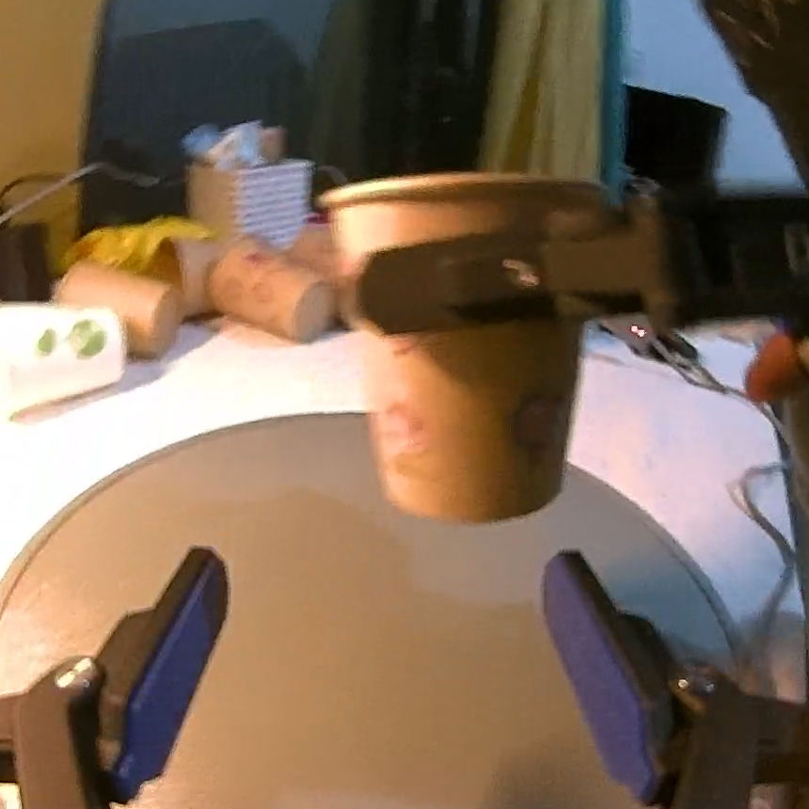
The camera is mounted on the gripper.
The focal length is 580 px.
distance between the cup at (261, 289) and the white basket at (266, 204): 17 cm
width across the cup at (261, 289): 6 cm
